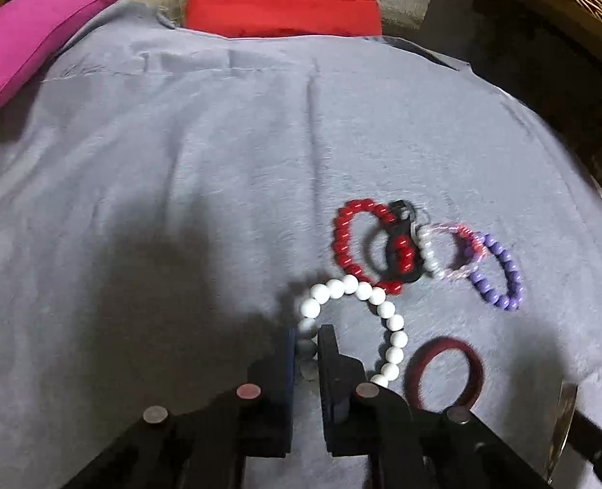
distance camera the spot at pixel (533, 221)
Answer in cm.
It's roughly 21.9 centimeters from the lens.

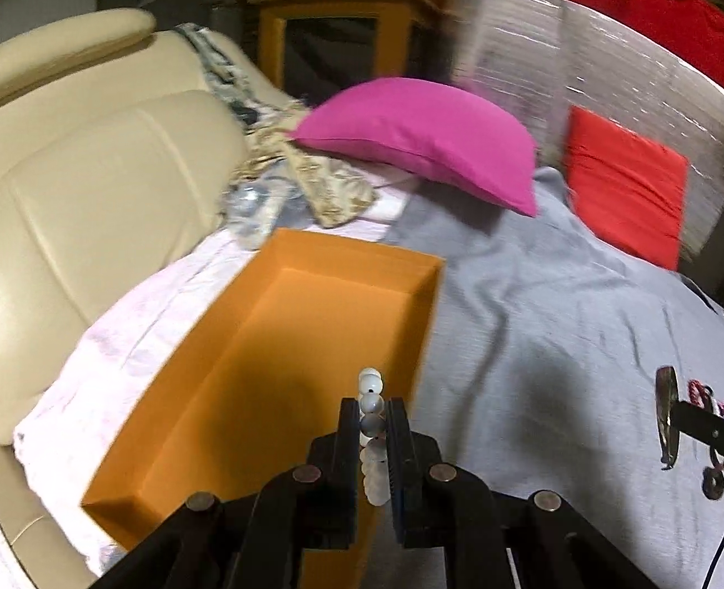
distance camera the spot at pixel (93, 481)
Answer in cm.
It's roughly 16.1 centimeters from the lens.

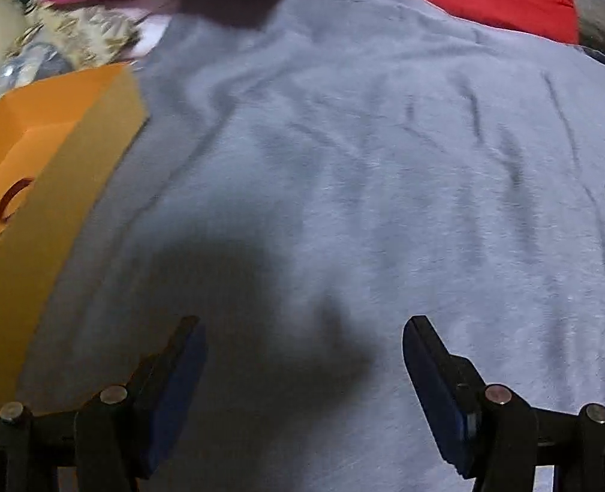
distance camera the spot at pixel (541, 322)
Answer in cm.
It's roughly 18.4 centimeters from the lens.

